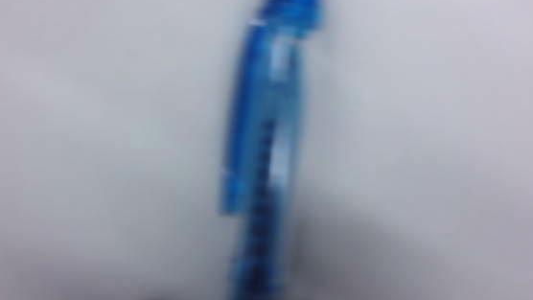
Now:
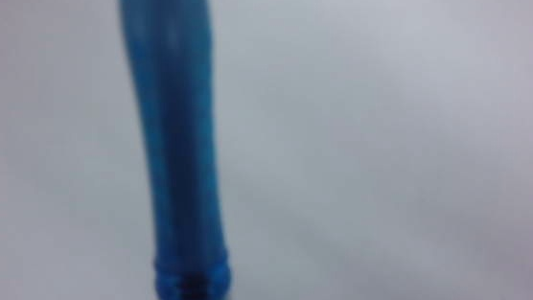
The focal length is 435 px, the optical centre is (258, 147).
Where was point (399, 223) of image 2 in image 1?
out of view
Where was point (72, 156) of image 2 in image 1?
out of view
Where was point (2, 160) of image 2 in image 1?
out of view
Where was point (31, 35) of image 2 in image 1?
out of view
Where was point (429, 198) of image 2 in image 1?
out of view
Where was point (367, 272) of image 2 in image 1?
out of view
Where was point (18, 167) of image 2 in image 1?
out of view
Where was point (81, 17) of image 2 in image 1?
out of view
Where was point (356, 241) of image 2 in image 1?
out of view
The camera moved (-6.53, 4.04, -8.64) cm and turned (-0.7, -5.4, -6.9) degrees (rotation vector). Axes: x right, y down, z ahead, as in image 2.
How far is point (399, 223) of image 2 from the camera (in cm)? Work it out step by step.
Match in image 1: out of view, so can't triangulate
Estimated depth ≈ 19.9 cm
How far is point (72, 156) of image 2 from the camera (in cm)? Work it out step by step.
Match in image 1: out of view, so can't triangulate
Estimated depth ≈ 21.3 cm
